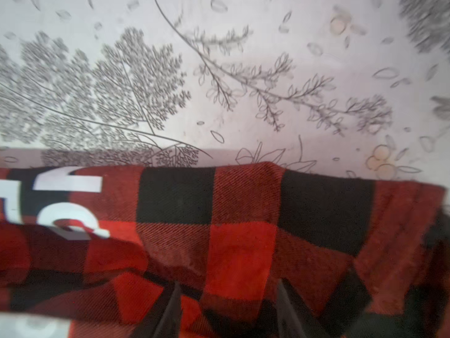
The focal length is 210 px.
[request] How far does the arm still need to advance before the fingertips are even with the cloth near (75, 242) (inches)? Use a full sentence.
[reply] The fingertips would come level with the cloth near (75, 242) after a forward move of 1.1 inches.
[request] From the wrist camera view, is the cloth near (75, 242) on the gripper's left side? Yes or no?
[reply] yes
